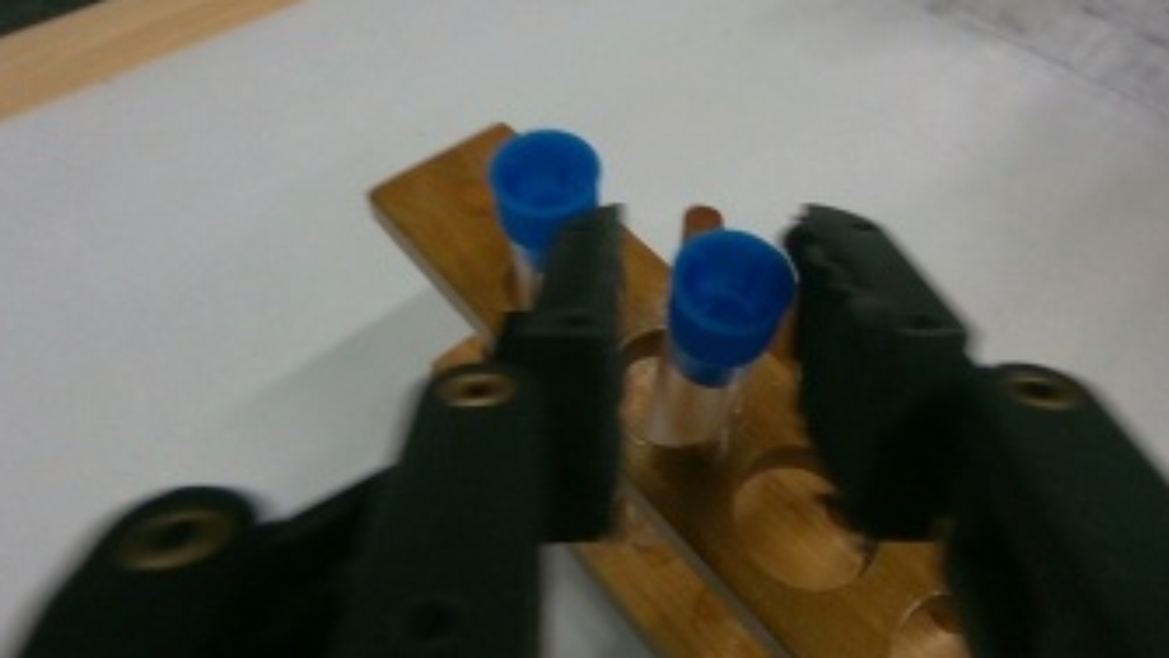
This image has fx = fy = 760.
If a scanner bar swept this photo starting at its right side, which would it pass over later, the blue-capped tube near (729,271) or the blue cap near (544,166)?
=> the blue cap
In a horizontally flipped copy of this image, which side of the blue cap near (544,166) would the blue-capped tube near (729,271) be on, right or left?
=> left
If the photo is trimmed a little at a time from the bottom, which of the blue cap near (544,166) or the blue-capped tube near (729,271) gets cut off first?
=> the blue-capped tube
